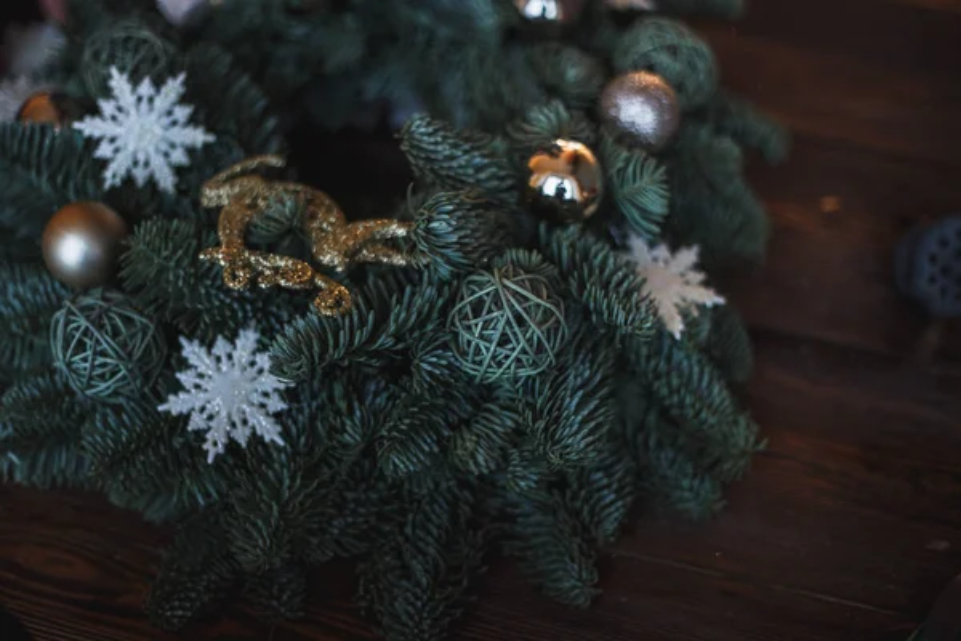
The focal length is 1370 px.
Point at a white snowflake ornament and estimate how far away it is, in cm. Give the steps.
Location: (144, 132)
Endpoints: (84, 119), (199, 148)
Apparent size = √((199 - 84)² + (148 - 119)²) = 119 px
True size ≈ 5.9 cm
Depth = focal length · true size / apparent size = 1370 · 5.9 / 119 = 67.9 cm
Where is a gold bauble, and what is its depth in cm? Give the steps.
Location: (84, 244)
Endpoints: (68, 284), (101, 204)
Apparent size = √((101 - 68)² + (284 - 204)²) = 87 px
True size ≈ 4.1 cm
Depth = focal length · true size / apparent size = 1370 · 4.1 / 87 = 64.6 cm
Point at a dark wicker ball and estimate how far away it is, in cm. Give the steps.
Location: (506, 324)
Endpoints: (462, 366), (550, 286)
Apparent size = √((550 - 462)² + (366 - 286)²) = 119 px
True size ≈ 5.2 cm
Depth = focal length · true size / apparent size = 1370 · 5.2 / 119 = 59.9 cm
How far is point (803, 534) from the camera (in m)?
0.684
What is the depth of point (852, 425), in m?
0.732
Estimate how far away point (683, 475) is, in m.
0.676
